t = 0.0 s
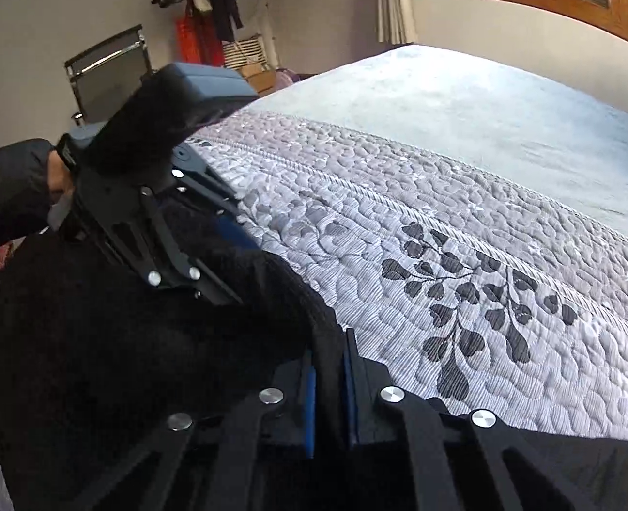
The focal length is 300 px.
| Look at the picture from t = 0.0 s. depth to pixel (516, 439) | 5.6cm |
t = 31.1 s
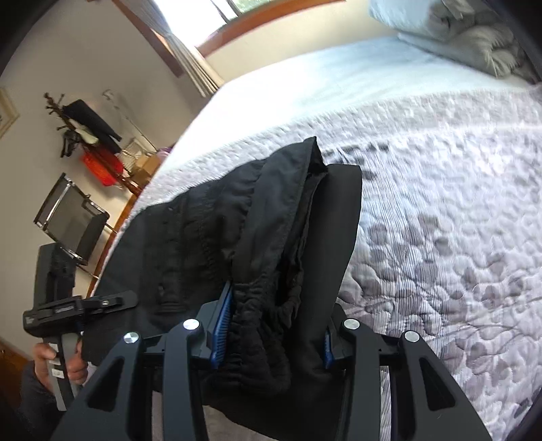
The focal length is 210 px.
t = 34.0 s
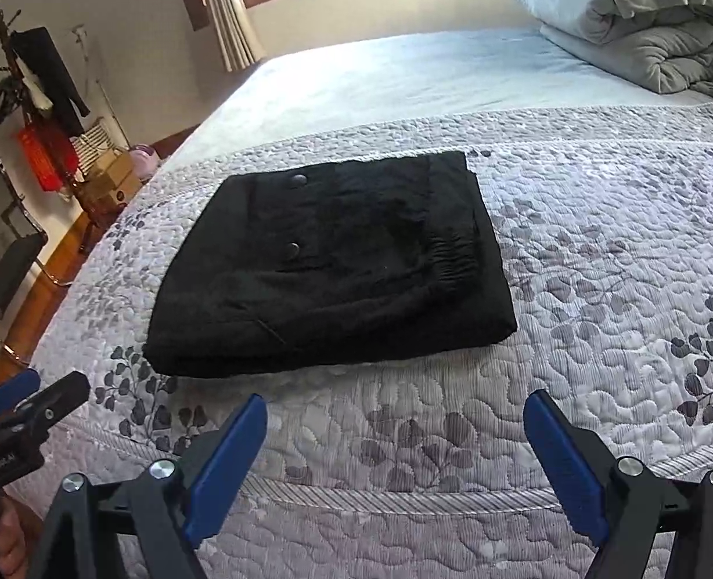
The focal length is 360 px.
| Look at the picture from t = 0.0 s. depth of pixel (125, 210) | 14.4cm |
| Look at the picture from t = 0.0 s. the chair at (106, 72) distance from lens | 120.6cm |
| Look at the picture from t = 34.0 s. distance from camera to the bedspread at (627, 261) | 28.3cm |
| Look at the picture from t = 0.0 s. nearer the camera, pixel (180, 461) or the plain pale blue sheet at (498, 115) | pixel (180, 461) |
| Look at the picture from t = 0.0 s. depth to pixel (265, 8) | 179.0cm |
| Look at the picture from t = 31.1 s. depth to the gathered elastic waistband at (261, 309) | 9.3cm |
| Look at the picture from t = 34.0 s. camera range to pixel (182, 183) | 68.6cm |
